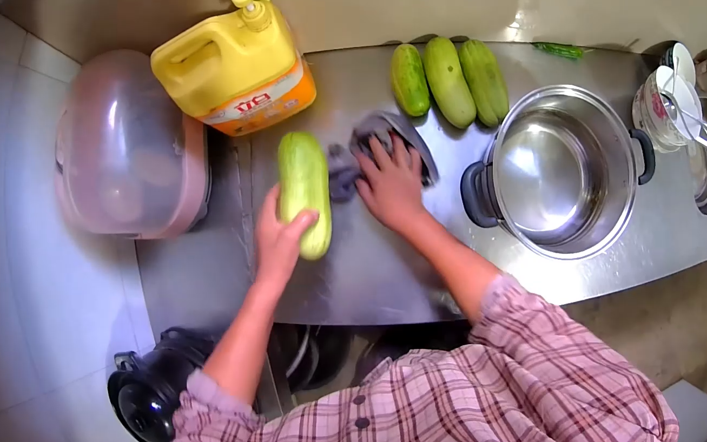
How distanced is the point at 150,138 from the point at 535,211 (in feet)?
2.335

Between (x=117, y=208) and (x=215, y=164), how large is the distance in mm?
228

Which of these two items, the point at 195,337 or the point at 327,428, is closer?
the point at 327,428

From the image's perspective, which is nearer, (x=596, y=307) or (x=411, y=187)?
(x=411, y=187)

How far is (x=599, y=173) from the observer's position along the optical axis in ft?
1.595

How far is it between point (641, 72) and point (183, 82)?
37.62 inches

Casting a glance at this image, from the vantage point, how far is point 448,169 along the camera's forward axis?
57.2 cm

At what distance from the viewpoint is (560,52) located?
0.527 m

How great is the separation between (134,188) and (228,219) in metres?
0.203

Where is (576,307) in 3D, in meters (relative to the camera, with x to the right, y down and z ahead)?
(1.071, 0.464, 1.320)

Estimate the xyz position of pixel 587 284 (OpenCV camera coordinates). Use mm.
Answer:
(474, 149, 551)

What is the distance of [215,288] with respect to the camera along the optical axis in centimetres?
66.5

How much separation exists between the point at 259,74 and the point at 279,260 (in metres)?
0.257

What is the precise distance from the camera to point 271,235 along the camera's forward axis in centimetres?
42.6

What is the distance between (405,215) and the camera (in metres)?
0.504

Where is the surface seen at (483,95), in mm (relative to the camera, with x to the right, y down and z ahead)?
(224, -209, 509)

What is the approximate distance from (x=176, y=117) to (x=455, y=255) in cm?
51.2

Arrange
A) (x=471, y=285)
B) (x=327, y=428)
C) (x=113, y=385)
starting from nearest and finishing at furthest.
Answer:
(x=327, y=428)
(x=471, y=285)
(x=113, y=385)

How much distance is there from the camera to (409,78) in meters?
0.520

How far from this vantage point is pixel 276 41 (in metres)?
0.391

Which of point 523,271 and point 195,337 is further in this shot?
point 195,337

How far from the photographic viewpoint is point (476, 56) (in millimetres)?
502

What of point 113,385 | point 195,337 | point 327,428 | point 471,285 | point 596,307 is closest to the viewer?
point 327,428
